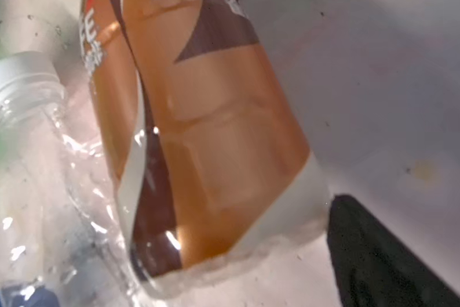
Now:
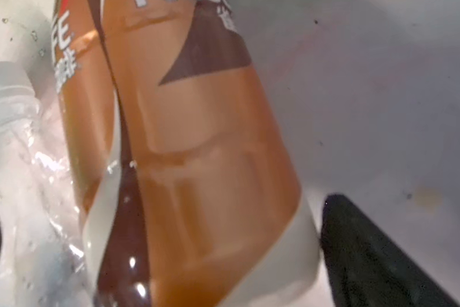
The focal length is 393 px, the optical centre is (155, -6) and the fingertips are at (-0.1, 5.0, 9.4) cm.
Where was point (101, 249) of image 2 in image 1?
[134, 206]
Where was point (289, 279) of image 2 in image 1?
[297, 223]
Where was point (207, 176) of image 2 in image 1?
[222, 136]
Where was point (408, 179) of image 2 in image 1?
[406, 153]
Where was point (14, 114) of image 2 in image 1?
[42, 98]
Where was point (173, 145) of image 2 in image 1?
[190, 113]
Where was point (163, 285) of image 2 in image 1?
[188, 230]
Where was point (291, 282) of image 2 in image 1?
[299, 226]
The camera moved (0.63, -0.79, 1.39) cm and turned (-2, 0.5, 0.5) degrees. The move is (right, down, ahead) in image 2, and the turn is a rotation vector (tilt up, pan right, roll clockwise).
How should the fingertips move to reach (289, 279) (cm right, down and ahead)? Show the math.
Match in image 1: (297, 223)
Lens distortion: small
With the camera's turn undone = (297, 223) rotated by (2, -0.5, -0.5) degrees = (292, 203)
Shift in y = 203 - 279 = -76 px
Pixels from centre = 203 - (-6) = 209 px
Depth = (focal length × move down - pixels from centre × move ahead) / shift = (393 × (-0.79) - 209 × 1.39) / (-76) = (-310.47 - 290.51) / (-76) = -600.98 / (-76) = 7.9 cm
Right of the camera ≈ 2.7 cm
Down from the camera ≈ 5.4 cm
Offset = (right, down, depth) - fingertips = (2.7, 5.4, 7.9) - (-0.1, 5.0, 9.4) = (2.8, 0.4, -1.5) cm
Would closing now pinch that exact spot? maybe
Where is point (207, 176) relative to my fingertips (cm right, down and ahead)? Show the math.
Match in image 1: (222, 136)
Lens distortion: small
With the camera's turn undone = (222, 136) rotated by (2, -0.5, -0.5) degrees = (219, 120)
Shift in y = 120 - 176 = -56 px
Pixels from centre = 120 - (-6) = 126 px
Depth = (focal length × move down - pixels from centre × move ahead) / shift = (393 × (-0.79) - 126 × 1.39) / (-56) = (-310.47 - 175.14) / (-56) = -485.61 / (-56) = 8.7 cm
Right of the camera ≈ 1.1 cm
Down from the camera ≈ 3.7 cm
Offset = (right, down, depth) - fingertips = (1.1, 3.7, 8.7) - (-0.1, 5.0, 9.4) = (1.2, -1.3, -0.7) cm
Would closing now pinch that exact spot? maybe
